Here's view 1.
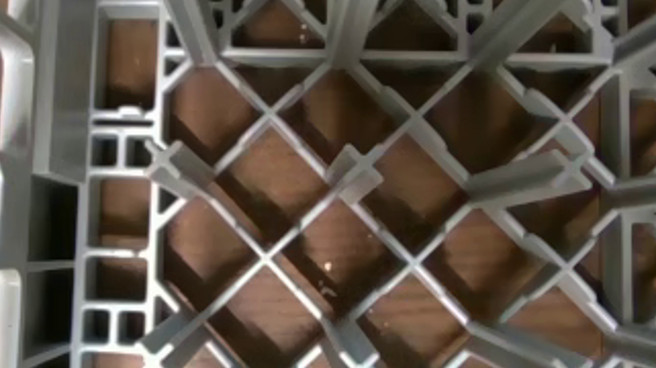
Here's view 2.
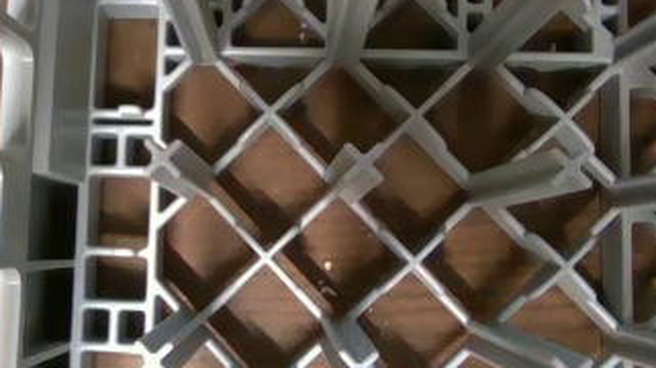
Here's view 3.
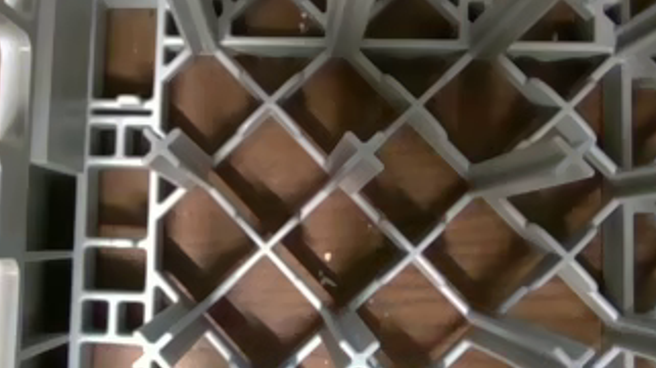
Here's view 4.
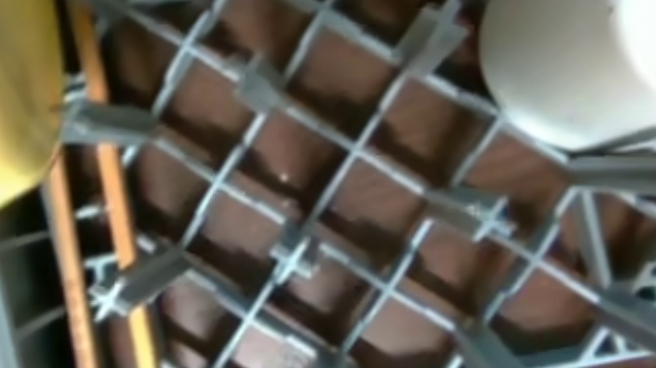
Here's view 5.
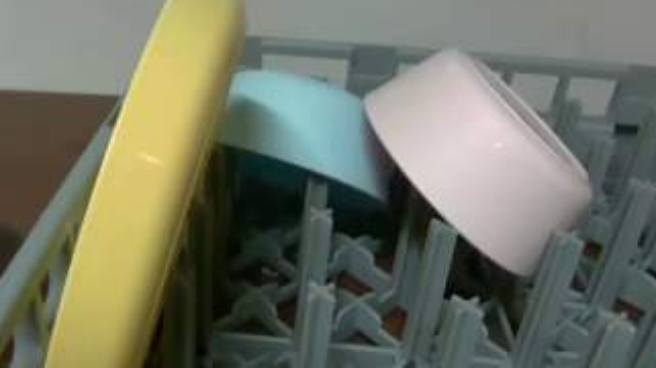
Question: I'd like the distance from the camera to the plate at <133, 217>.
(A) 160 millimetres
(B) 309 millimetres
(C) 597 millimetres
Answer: A

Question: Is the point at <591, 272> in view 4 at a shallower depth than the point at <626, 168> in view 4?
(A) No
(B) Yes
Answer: A

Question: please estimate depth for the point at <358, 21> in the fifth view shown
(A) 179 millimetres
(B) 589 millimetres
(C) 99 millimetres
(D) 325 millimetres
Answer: B

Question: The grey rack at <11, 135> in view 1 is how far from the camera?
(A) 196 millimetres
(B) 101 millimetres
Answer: A

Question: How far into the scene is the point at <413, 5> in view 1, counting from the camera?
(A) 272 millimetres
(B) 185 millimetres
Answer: A

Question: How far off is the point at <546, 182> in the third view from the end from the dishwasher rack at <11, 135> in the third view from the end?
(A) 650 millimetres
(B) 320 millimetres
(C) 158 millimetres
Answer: C

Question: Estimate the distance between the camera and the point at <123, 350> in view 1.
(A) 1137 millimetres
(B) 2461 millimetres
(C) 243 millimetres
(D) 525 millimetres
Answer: C

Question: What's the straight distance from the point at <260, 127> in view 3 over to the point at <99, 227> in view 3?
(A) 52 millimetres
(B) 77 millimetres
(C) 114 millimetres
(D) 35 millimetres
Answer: B

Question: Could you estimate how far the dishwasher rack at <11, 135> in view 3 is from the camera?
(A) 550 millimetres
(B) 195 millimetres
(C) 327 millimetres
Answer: B

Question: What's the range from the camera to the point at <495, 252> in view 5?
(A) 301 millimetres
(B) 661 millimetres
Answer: A

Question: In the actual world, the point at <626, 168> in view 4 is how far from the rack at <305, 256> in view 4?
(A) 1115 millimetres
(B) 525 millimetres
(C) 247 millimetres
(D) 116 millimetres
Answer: D

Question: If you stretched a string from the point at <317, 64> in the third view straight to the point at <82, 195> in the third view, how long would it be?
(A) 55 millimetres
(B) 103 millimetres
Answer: B

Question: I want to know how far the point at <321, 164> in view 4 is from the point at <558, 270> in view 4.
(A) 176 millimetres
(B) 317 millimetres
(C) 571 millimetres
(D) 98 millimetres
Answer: D

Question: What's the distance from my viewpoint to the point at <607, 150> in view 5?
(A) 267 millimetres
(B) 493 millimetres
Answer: B

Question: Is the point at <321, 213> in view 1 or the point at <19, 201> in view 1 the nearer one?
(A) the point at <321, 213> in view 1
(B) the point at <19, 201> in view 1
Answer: B

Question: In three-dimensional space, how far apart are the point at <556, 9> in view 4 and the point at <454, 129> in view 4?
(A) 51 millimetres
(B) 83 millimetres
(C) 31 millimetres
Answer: B

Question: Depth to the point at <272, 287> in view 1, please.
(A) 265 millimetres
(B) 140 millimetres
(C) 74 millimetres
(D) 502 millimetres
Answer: A

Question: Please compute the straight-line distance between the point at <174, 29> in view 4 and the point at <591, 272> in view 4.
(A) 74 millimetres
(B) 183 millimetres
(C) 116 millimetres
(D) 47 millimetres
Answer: B

